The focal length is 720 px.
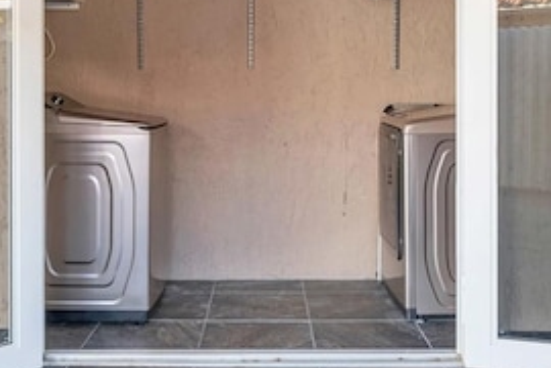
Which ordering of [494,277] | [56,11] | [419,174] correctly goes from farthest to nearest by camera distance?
1. [56,11]
2. [419,174]
3. [494,277]

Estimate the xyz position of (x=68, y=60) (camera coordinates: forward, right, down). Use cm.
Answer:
(434, -124, -75)

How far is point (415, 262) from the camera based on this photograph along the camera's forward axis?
12.0ft

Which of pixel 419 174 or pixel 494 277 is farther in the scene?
pixel 419 174

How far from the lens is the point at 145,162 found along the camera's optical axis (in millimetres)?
3577

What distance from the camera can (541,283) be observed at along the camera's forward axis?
2.89 meters

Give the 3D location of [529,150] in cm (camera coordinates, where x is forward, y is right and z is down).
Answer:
(284, 101, -14)

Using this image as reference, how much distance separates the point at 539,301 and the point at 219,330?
1469 mm

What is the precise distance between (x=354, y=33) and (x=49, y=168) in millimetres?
1930

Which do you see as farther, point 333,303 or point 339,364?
point 333,303

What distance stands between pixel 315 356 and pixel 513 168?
1.12 metres

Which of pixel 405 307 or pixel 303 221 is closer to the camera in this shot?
pixel 405 307

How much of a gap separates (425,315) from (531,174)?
3.59 feet

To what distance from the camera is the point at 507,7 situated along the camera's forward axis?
9.07ft

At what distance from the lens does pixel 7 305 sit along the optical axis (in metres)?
2.95

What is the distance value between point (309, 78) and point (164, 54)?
89cm

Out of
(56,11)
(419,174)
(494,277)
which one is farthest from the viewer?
(56,11)

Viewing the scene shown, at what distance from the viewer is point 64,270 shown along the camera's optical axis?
11.9ft

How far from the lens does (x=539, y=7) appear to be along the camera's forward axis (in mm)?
2753

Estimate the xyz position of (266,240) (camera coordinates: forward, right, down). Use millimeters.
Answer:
(4429, -52, 329)

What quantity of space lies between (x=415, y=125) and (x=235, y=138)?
1259 millimetres

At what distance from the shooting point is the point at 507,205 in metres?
2.87

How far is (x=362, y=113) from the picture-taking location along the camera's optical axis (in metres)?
4.37
